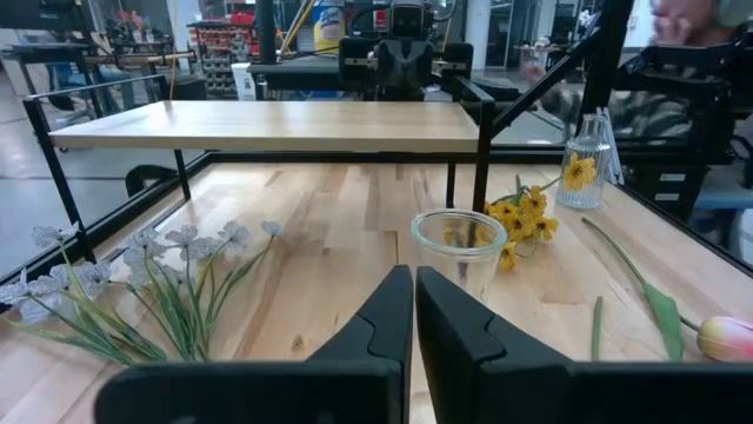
In this image, how far are the gripper's fingertips from the pink tulip? 0.337 metres.
